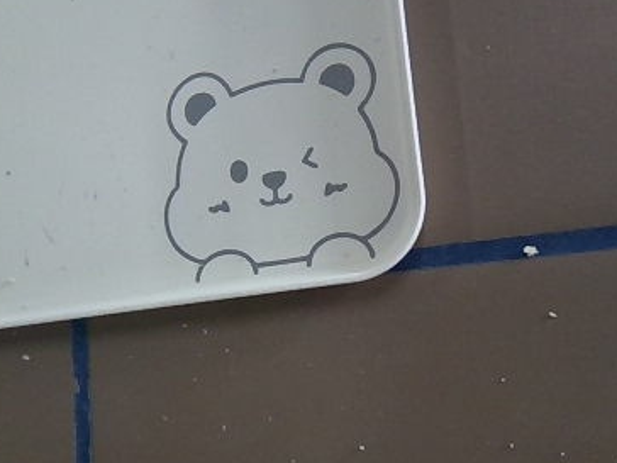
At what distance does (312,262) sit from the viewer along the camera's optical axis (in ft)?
1.171

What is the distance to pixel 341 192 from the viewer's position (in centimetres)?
35.7

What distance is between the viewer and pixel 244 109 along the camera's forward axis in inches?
14.93

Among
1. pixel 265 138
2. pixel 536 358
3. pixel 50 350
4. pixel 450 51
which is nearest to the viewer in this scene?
pixel 536 358

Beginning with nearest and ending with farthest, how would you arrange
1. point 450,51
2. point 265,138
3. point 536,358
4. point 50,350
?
point 536,358 → point 450,51 → point 265,138 → point 50,350

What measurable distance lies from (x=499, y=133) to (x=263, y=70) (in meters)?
0.116

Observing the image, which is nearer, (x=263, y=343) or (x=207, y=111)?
(x=263, y=343)

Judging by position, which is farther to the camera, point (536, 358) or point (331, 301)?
point (331, 301)

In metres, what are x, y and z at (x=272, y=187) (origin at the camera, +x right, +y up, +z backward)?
(-0.017, 0.020, -0.369)

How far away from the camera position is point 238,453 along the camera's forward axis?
14.13 inches

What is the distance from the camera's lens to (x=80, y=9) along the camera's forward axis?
16.47 inches

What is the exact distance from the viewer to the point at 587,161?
32.4 centimetres

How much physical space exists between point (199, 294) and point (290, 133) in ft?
0.284

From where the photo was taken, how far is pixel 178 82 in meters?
0.393

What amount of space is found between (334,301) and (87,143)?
0.154 m

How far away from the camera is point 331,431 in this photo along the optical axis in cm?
34.6

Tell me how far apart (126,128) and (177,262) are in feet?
0.244

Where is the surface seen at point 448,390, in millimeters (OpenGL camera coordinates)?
(60, -69, -331)

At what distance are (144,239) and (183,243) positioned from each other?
0.070ft

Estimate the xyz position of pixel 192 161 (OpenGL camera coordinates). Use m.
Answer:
(-0.056, 0.033, -0.385)

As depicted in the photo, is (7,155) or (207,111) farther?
(7,155)

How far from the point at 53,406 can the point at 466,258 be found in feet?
0.714

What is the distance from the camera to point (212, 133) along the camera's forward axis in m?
0.383
